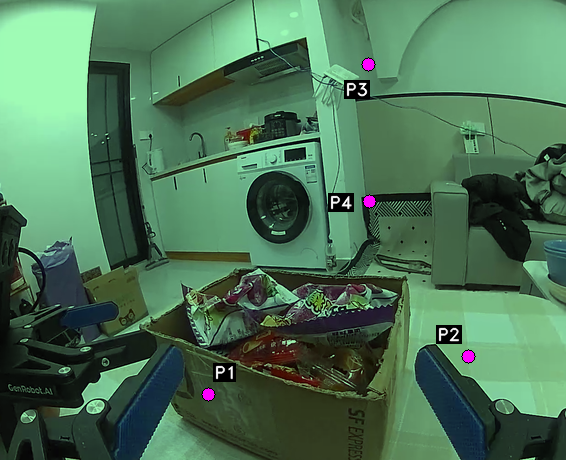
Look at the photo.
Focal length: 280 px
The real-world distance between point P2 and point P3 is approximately 248.5 cm.
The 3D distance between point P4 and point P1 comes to 238.0 cm.
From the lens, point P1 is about 19.4 cm away.
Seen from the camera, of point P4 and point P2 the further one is point P4.
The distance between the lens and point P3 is 208.6 cm.
